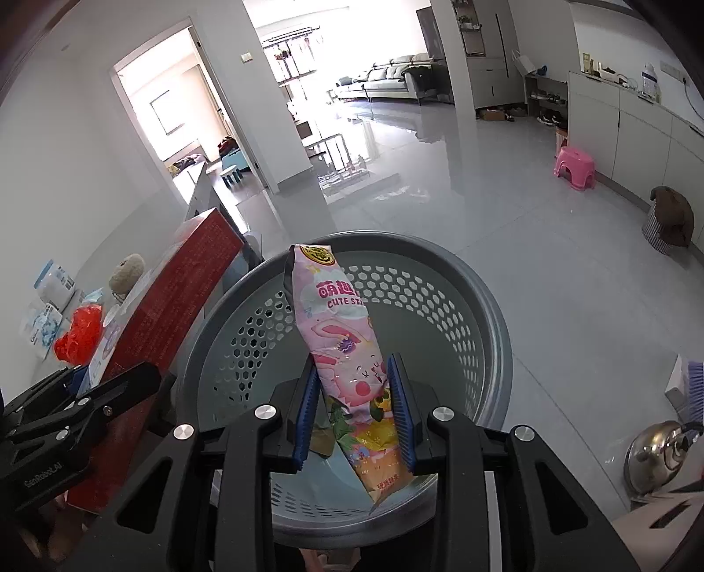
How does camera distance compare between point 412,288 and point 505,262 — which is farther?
point 505,262

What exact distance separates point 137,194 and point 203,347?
2.38 metres

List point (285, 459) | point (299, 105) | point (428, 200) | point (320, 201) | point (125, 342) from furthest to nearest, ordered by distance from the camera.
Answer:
point (299, 105), point (320, 201), point (428, 200), point (125, 342), point (285, 459)

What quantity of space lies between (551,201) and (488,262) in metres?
0.74

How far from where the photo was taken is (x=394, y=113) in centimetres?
326.2

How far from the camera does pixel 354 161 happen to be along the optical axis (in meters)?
2.26

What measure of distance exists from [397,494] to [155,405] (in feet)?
0.67

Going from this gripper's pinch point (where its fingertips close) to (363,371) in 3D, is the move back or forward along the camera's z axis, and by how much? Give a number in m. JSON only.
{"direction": "back", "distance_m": 0.024}

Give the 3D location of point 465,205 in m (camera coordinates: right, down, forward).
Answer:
(0.649, -0.550, 1.404)

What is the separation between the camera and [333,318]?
11.1 centimetres

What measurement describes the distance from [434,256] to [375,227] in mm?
1338

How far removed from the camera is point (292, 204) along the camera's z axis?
198.5 centimetres

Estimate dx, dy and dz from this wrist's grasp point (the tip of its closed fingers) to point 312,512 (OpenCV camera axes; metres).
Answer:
(-0.030, 0.114, 0.018)

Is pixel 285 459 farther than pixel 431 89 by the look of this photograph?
No

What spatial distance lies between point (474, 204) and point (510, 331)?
0.86 m

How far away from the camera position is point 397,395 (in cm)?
9.3

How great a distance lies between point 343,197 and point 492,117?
7.473ft

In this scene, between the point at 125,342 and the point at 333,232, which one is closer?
the point at 125,342

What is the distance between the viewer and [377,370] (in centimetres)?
10.7

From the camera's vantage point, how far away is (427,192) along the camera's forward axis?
1.60 metres

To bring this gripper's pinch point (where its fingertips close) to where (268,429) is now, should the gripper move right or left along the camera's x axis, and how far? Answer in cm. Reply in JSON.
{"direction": "left", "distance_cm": 2.6}

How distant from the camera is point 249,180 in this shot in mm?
2846

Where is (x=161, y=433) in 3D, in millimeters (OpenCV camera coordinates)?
(-182, 126, 185)

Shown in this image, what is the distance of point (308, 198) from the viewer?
1.97 meters

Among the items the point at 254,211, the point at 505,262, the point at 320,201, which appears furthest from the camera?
the point at 254,211

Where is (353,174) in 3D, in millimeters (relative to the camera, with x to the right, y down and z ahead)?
(-3, -1028, 2055)

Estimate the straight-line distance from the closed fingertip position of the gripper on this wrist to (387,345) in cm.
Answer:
17.6
